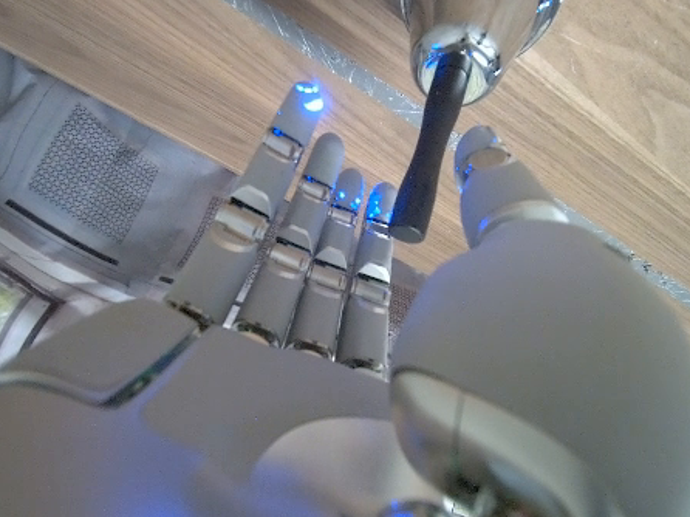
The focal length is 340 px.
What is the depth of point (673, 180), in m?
0.22
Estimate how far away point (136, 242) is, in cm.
41.0
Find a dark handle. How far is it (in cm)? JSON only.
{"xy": [444, 101], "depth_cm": 14.2}
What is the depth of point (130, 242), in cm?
40.8
